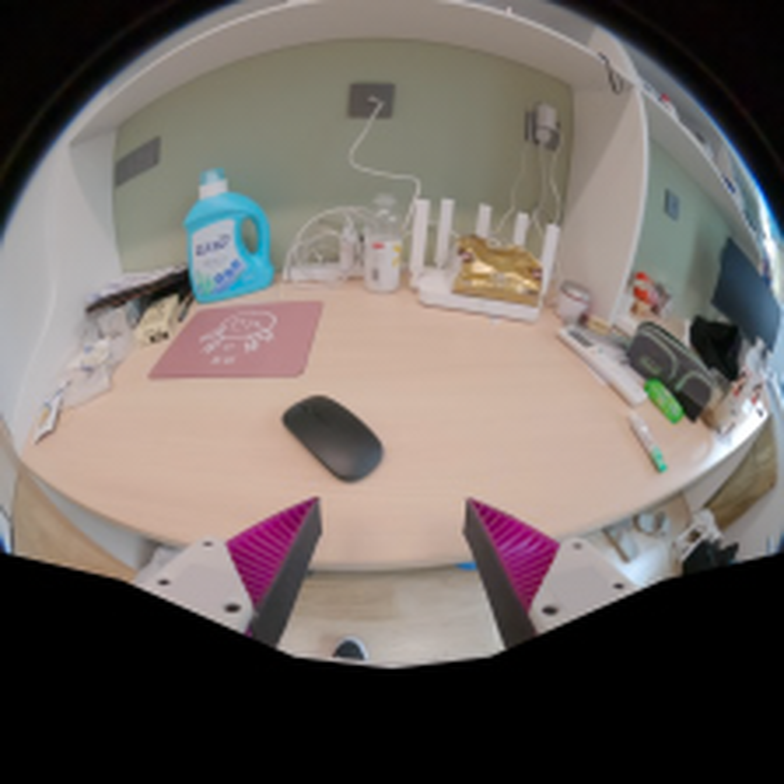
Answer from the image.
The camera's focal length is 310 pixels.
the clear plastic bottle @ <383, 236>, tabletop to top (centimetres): 17
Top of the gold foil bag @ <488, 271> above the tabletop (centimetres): 11
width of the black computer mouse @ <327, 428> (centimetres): 5
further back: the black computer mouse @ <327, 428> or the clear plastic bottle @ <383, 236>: clear plastic bottle
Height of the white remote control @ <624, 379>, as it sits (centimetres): 2
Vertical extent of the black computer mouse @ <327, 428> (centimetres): 2
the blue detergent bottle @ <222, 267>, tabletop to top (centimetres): 25
